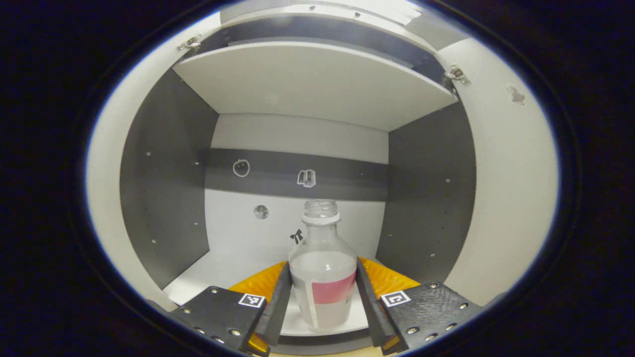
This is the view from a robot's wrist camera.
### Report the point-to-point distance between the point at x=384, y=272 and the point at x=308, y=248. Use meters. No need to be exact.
0.07 metres.

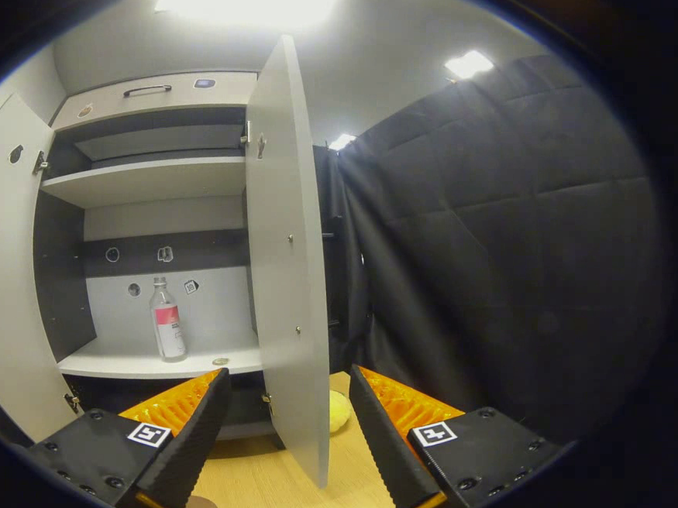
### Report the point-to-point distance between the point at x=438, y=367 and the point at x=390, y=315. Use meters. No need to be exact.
0.27 metres.

